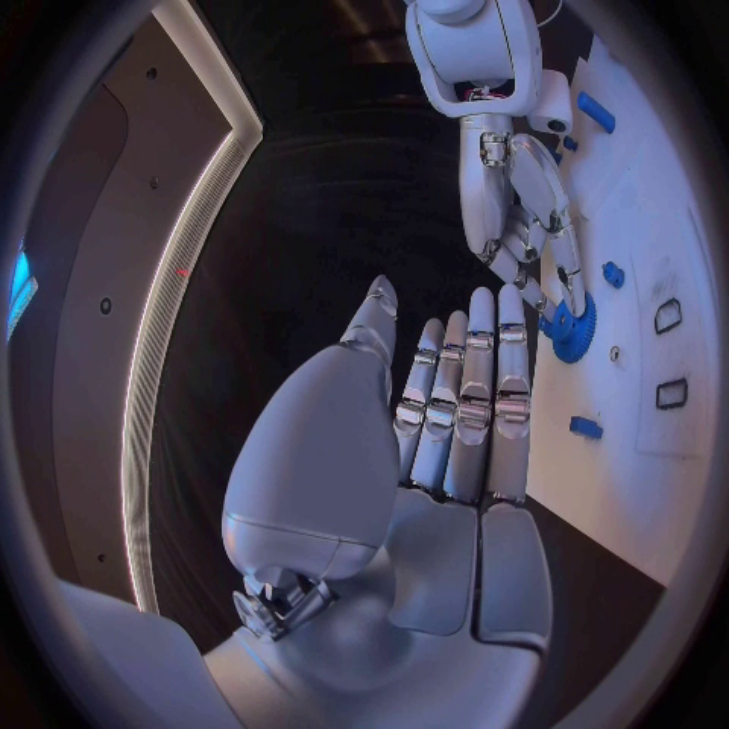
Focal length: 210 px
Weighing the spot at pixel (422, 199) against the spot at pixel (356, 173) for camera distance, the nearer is the spot at pixel (422, 199).
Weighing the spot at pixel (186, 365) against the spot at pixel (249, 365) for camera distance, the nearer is the spot at pixel (249, 365).
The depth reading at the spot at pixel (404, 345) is 56.9 cm.
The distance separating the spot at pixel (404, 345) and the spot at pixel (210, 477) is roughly 81.7 cm.
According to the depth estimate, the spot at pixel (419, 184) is 62.5 cm from the camera.
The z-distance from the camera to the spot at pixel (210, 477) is 61.7 cm.
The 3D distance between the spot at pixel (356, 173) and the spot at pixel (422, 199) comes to 30.8 cm.
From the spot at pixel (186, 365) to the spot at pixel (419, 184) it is 119.3 cm.
